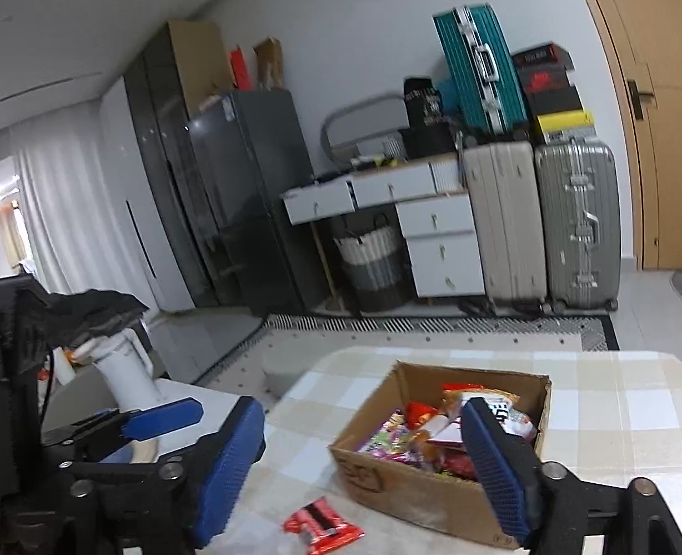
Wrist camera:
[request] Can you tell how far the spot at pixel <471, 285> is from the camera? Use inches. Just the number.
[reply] 61
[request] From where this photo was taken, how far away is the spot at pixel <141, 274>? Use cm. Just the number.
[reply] 289
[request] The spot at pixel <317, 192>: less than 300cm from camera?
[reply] Yes.
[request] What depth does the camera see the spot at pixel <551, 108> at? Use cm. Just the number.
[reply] 115
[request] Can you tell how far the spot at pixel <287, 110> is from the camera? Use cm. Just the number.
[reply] 197
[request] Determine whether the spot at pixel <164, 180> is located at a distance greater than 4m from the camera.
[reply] No.
